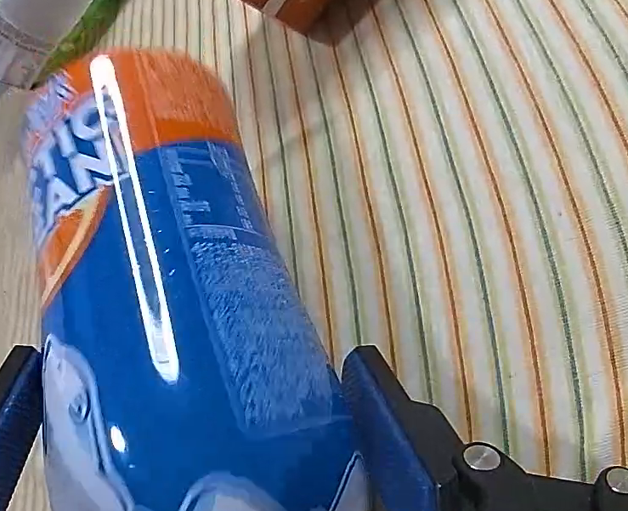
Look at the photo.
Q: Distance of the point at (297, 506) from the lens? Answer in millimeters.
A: 84
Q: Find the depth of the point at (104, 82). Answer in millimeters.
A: 113
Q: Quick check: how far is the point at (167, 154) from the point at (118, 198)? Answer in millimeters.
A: 15
